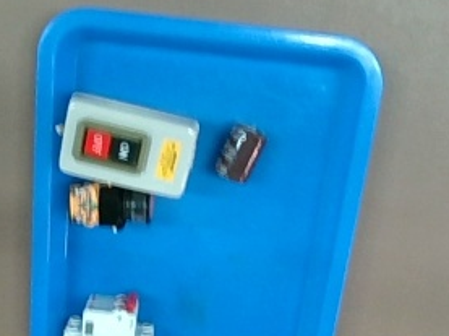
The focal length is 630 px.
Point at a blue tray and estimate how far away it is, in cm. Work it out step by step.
Position in the image: (235, 270)
Edges: (34, 198), (352, 232)
Size in the image = sqrt((352 - 34)^2 + (232 - 198)^2) = 320 px
Physical size: about 26.0 cm
Depth = focal length * physical size / size in the image = 630 * 26.0 / 320 = 51.2 cm
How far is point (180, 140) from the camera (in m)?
0.469
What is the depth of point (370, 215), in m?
0.540
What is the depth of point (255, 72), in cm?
50.0
